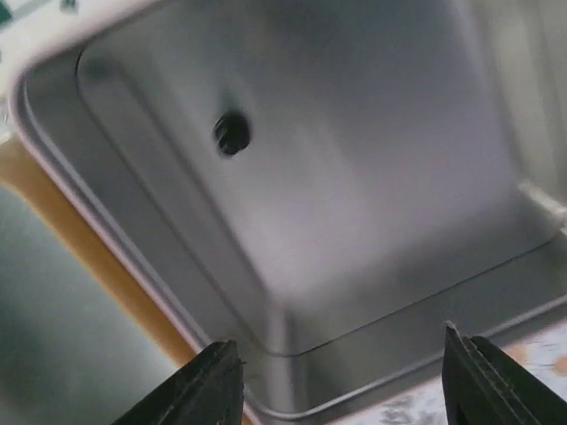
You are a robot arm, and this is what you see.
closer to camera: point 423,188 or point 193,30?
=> point 193,30
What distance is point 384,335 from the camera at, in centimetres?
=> 23.2 centimetres
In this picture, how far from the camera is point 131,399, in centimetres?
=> 25.6 centimetres
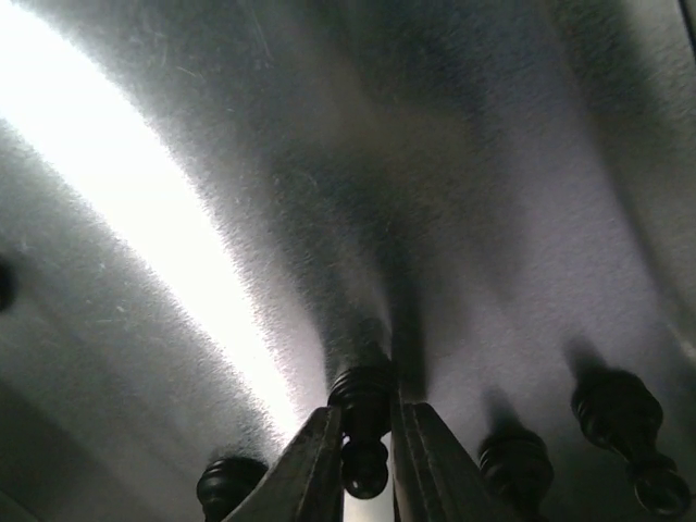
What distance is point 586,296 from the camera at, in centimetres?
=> 8.6 centimetres
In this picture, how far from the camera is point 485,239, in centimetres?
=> 8.3 centimetres
